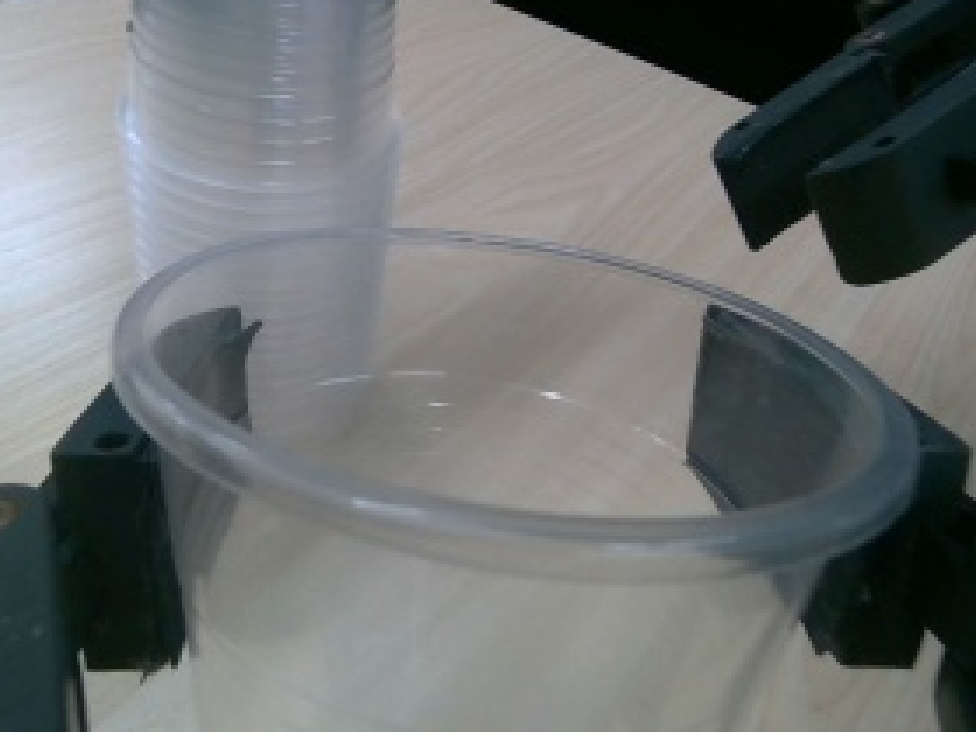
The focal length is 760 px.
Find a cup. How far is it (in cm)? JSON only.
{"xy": [488, 548], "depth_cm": 5.6}
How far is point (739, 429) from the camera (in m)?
0.111
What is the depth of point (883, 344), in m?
0.311
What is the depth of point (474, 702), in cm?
6.3
